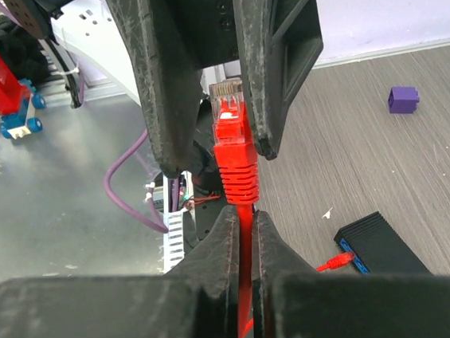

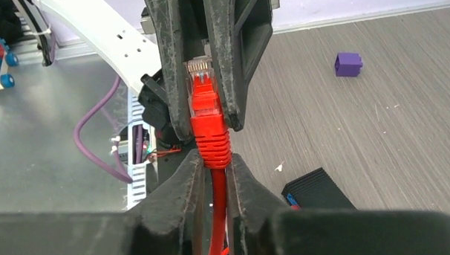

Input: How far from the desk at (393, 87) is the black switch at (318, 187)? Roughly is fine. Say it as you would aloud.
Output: Twenty-seven centimetres
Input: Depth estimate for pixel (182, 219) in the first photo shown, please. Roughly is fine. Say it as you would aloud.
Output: Fifty-one centimetres
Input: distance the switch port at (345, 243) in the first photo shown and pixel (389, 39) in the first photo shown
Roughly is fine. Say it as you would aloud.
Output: Fifty-two centimetres
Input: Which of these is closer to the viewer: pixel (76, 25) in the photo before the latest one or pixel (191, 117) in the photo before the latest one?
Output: Pixel (191, 117) in the photo before the latest one
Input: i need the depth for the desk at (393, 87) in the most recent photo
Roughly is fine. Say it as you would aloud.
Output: Fifty-eight centimetres
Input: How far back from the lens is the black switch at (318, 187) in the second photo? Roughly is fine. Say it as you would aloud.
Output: Forty-five centimetres
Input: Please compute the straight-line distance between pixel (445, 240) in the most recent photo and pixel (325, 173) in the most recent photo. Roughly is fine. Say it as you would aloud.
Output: Forty-five centimetres
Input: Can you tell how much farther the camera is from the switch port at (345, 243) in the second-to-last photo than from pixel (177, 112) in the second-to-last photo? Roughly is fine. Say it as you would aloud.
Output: Thirty centimetres
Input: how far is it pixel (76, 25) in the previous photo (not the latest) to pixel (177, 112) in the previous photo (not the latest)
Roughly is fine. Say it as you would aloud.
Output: Thirty-six centimetres
